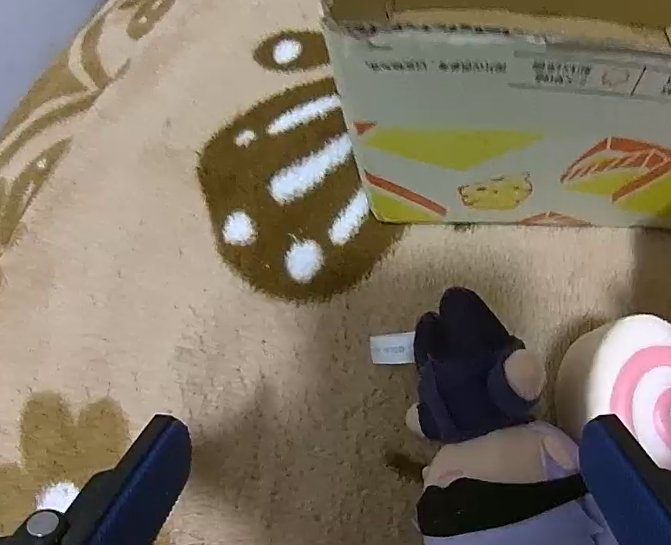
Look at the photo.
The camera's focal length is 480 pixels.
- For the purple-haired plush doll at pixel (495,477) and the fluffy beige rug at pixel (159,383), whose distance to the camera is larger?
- The fluffy beige rug.
